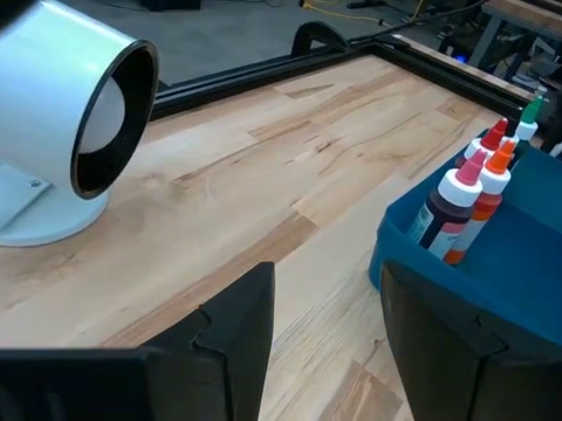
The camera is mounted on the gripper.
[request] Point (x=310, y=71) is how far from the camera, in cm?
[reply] Roughly 60.6 cm from the viewpoint.
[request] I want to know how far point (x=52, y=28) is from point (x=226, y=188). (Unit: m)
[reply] My estimate is 0.189 m.
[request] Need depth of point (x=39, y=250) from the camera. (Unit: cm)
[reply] Estimated at 28.0 cm.
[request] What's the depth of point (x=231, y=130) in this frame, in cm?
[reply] Maybe 44.1 cm.
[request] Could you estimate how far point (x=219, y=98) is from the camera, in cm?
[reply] It's roughly 48.7 cm from the lens.
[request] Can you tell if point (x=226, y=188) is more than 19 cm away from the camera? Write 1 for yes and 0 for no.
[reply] 1
